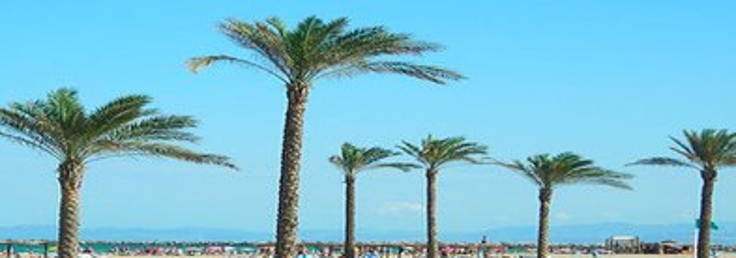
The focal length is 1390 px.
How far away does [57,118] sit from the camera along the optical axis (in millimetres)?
32929

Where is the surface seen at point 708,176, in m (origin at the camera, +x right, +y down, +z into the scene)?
(13.79, 1.94, 57.10)

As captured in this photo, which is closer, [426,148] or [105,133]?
[105,133]

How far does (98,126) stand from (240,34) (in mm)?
5273

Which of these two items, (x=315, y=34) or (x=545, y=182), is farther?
(x=545, y=182)

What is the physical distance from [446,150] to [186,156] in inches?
942

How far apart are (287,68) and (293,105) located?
832 millimetres

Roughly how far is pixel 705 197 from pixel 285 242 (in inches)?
1228

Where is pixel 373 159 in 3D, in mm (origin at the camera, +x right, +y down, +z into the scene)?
(222, 1248, 56179)

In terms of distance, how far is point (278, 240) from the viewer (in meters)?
30.4

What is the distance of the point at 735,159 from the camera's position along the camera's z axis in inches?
2218

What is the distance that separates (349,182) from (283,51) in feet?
89.0

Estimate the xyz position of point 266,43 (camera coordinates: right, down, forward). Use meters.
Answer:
(-2.17, -1.83, 29.73)

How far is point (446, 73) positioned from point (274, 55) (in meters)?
3.77

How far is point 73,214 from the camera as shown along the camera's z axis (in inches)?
1308

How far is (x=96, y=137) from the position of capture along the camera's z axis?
3322 centimetres

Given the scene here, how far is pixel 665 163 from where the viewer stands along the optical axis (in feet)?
188

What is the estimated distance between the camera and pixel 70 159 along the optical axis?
110 feet

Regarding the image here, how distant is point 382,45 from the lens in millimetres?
29522

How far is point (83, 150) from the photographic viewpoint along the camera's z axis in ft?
110

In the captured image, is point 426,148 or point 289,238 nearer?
point 289,238
